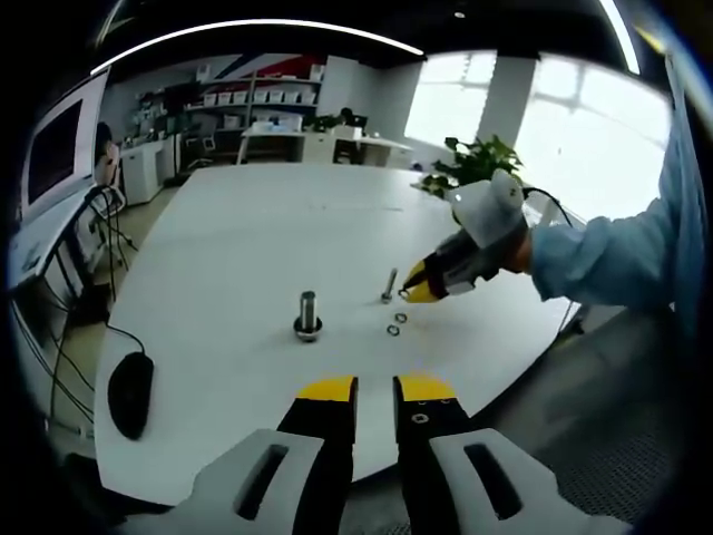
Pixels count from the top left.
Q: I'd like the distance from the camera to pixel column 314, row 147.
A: Maybe 8.5 ft.
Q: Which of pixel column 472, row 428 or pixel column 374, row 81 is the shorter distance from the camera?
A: Pixel column 472, row 428 is in front.
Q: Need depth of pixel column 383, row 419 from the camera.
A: Depth: 0.7 ft.
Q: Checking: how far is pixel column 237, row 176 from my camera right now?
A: Close to 2.5 ft.
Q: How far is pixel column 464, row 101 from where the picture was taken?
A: 8.4 ft from the camera.
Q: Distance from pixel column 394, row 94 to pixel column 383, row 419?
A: I get 17.4 ft.
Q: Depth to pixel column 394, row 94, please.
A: I'd say 12.7 ft.
